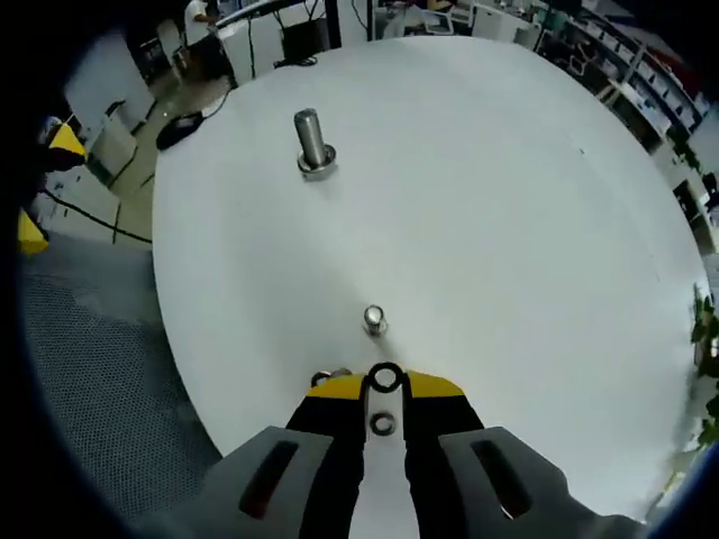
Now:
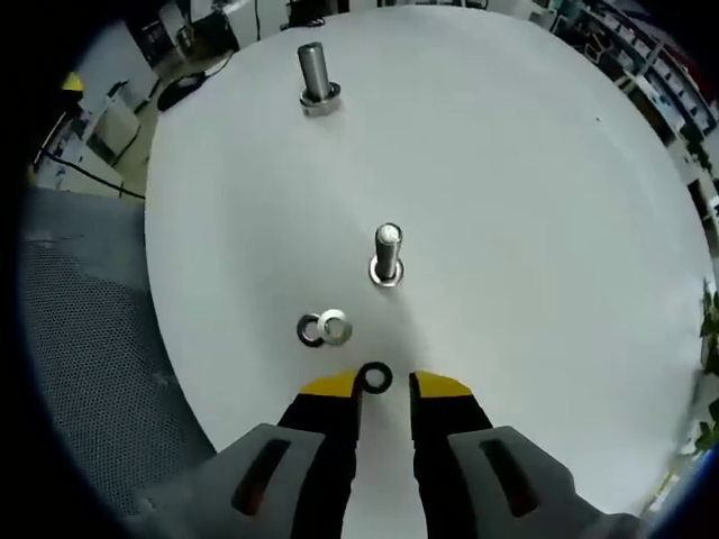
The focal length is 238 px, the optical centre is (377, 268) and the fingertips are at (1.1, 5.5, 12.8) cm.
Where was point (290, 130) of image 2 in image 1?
[288, 195]
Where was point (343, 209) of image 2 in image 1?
[343, 276]
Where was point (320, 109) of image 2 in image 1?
[318, 175]
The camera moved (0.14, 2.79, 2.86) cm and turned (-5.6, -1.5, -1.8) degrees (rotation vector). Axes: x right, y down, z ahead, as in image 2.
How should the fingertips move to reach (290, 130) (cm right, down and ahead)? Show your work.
Match in image 1: (288, 195)
Lens distortion: too large to triangulate
Depth ≈ 16.9 cm
Right of the camera ≈ -7.4 cm
Down from the camera ≈ -11.8 cm
Offset = (right, down, depth) - fingertips = (-7.4, -11.8, 16.9) - (1.1, 5.5, 12.8) = (-8.5, -17.3, 4.1) cm
Is that point where the fingertips would close? no
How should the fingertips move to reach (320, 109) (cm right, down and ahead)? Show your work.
Match in image 1: (318, 175)
Lens distortion: too large to triangulate
Depth ≈ 16.6 cm
Right of the camera ≈ -4.8 cm
Down from the camera ≈ -13.6 cm
Offset = (right, down, depth) - fingertips = (-4.8, -13.6, 16.6) - (1.1, 5.5, 12.8) = (-5.9, -19.1, 3.8) cm
Is that point where the fingertips would close? no
